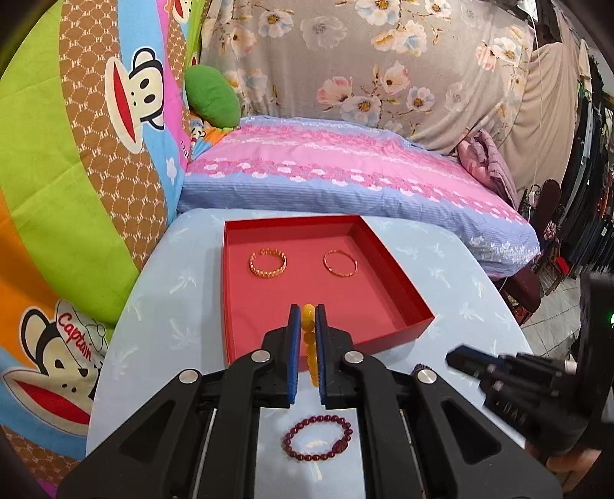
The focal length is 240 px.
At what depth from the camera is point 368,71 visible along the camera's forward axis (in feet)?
2.980

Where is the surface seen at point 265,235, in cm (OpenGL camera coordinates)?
(-7.1, 2.5, -39.8)

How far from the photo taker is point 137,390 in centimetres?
18.0

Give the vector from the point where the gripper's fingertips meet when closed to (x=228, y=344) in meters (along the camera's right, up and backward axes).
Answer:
(-0.077, -0.058, -0.078)

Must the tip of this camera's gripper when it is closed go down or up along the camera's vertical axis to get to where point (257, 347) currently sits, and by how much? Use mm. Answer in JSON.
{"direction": "down", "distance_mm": 80}

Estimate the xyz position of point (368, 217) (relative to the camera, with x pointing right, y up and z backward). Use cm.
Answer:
(13.8, 7.2, -51.7)

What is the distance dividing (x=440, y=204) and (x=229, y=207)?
559 mm

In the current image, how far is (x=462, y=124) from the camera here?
97.4 cm

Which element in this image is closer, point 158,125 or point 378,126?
point 158,125

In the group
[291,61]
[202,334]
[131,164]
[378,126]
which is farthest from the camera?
[378,126]

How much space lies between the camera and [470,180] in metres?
0.911

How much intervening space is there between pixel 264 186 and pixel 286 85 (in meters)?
0.821

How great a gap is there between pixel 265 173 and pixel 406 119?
1015 mm

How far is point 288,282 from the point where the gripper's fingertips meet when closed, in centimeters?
21.5

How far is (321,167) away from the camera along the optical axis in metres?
0.637

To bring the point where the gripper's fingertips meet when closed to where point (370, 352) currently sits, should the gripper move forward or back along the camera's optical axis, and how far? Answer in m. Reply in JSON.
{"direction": "forward", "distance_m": 0.126}

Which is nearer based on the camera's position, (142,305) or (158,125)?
(142,305)

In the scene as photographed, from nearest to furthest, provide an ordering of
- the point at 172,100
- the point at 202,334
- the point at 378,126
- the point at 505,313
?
the point at 202,334 < the point at 505,313 < the point at 172,100 < the point at 378,126

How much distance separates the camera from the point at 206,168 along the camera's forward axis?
548 mm

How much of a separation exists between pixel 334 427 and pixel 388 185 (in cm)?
58.1

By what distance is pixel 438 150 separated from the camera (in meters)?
1.128

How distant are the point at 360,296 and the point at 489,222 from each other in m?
0.586

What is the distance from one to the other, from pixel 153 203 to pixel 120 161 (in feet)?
0.342

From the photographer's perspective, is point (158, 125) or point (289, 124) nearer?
point (158, 125)

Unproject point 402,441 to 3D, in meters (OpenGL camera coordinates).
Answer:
(0.022, -0.044, -0.038)

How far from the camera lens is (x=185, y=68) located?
62.6cm

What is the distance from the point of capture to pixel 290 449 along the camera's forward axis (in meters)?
0.170
